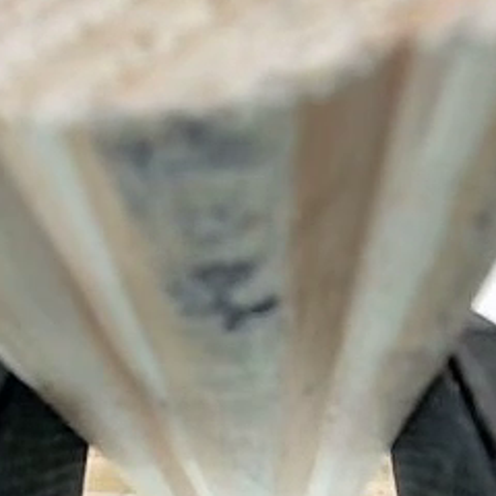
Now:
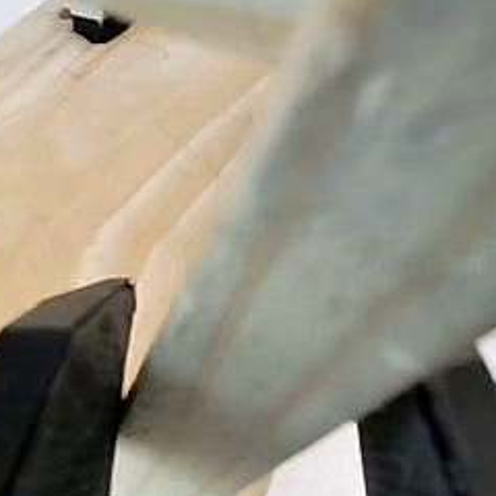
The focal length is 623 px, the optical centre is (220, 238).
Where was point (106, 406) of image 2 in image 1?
on the gripper
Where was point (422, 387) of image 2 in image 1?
on the gripper
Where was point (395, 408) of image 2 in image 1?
on the gripper
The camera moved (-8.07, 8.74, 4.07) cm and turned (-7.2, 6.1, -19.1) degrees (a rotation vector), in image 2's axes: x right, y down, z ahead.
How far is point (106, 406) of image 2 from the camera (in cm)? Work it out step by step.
Match in image 1: it moves with the camera, so can't triangulate
Depth ≈ 7.9 cm
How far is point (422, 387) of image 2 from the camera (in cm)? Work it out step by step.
Match in image 1: it moves with the camera, so can't triangulate
Depth ≈ 6.5 cm
